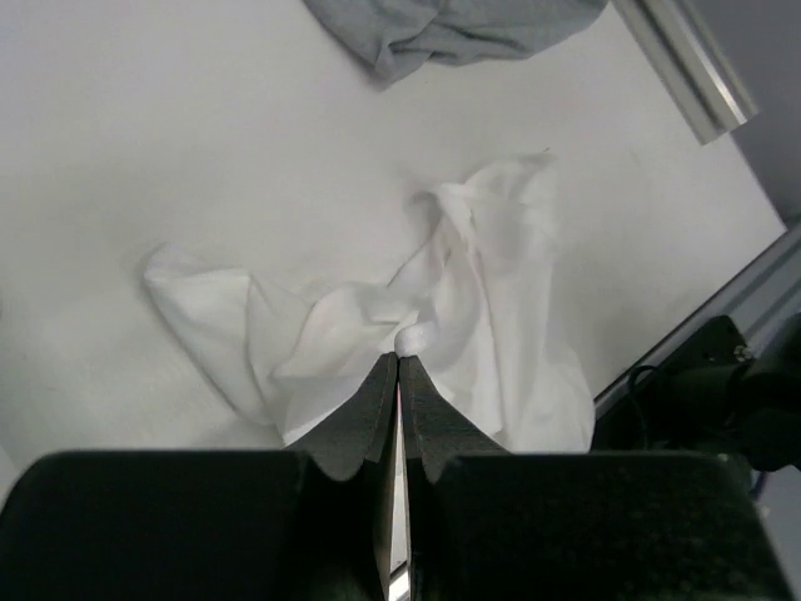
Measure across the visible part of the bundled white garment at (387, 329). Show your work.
True size ≈ 22.0 cm
Edge pixels: (196, 360), (548, 304)
Size in the image = √((548 − 196)² + (360 − 304)²) = 356 px
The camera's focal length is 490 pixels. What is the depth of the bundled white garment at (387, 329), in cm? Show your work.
Distance = focal length × true size / size in the image = 490 × 22.0 / 356 = 30.3 cm
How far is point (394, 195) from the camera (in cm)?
34.1
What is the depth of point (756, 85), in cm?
49.8
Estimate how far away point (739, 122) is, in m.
0.441
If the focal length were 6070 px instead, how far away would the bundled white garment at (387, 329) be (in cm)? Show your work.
Distance = focal length × true size / size in the image = 6070 × 22.0 / 356 = 375.1 cm
